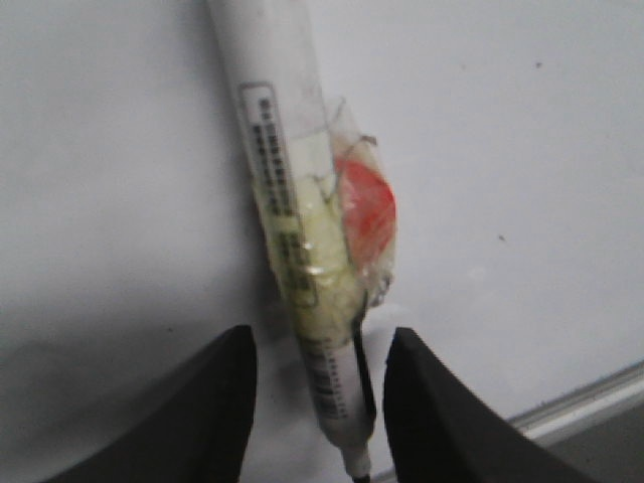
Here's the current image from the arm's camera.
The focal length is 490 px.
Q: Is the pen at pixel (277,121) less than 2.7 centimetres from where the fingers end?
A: no
